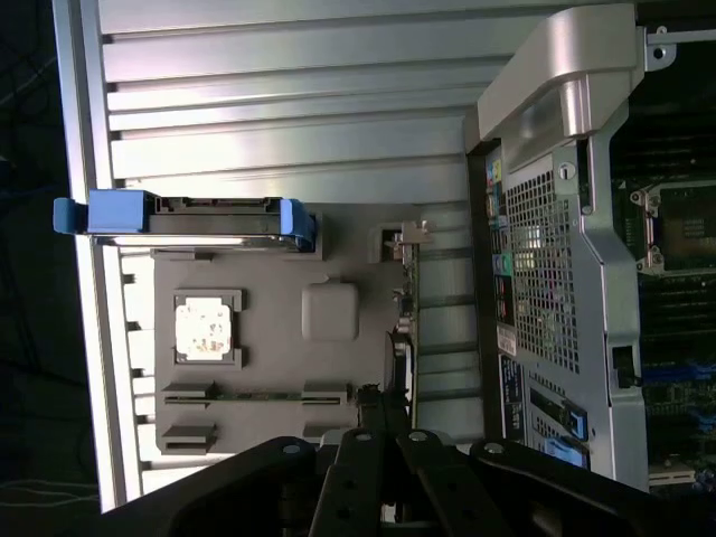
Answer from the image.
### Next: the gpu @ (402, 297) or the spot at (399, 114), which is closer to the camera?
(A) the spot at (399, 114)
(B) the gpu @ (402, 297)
(B) the gpu @ (402, 297)

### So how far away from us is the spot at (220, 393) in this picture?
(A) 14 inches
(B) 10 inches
(A) 14 inches

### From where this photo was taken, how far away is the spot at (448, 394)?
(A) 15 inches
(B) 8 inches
(A) 15 inches

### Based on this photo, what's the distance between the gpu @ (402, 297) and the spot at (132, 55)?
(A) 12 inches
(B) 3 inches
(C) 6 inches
(A) 12 inches

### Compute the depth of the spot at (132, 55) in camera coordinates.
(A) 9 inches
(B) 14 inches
(B) 14 inches

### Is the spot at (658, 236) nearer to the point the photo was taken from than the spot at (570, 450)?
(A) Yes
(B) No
(B) No

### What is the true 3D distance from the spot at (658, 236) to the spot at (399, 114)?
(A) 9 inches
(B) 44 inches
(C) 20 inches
(A) 9 inches

